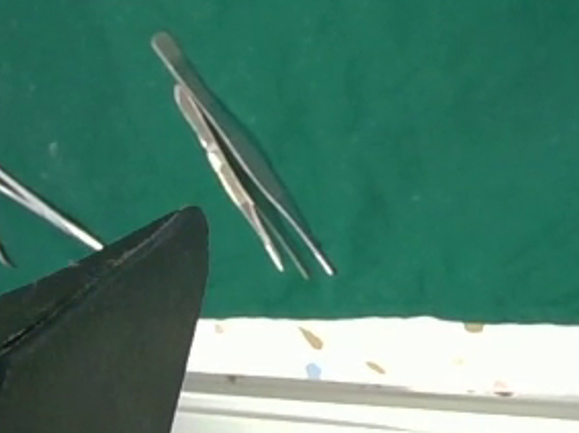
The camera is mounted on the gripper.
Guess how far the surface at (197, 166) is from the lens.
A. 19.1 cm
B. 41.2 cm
B.
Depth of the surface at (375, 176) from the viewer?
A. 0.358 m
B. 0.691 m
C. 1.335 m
A.
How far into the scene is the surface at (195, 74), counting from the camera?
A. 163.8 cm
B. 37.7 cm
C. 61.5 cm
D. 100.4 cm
B.
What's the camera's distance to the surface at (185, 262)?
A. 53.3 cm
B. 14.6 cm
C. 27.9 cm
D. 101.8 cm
B.
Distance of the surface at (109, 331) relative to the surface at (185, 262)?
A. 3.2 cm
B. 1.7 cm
A.
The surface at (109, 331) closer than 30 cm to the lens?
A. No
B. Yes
B.
